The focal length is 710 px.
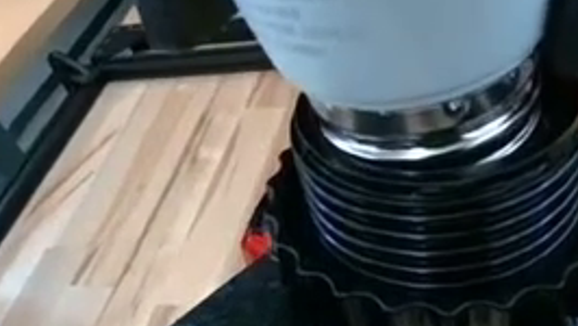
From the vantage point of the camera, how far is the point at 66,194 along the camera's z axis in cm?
68.1

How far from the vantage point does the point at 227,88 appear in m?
0.734

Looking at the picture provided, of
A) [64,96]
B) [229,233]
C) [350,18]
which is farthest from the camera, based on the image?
[64,96]

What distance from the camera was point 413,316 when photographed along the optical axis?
7.5 centimetres

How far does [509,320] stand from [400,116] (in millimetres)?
25

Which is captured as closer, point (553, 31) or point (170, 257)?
point (553, 31)

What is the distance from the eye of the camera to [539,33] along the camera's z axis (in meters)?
0.066

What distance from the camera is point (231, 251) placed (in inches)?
22.18

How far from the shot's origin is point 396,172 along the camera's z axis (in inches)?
2.84

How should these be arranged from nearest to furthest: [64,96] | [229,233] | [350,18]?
[350,18] → [229,233] → [64,96]

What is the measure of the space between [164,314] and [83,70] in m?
0.358

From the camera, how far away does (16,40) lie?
79.3 cm

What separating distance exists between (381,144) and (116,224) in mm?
581

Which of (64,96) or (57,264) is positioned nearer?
(57,264)

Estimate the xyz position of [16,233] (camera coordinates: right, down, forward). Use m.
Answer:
(-0.242, 0.063, 0.659)

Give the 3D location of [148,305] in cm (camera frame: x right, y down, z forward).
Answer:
(-10.4, 10.8, 54.9)

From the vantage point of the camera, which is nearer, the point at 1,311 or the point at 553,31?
the point at 553,31

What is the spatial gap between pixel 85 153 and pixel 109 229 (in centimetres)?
12.4

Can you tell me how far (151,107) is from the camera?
2.448 feet

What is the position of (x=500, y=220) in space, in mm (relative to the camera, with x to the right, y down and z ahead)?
(22, 6, 71)

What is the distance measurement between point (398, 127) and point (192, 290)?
495 mm

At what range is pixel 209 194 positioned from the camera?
2.040 feet
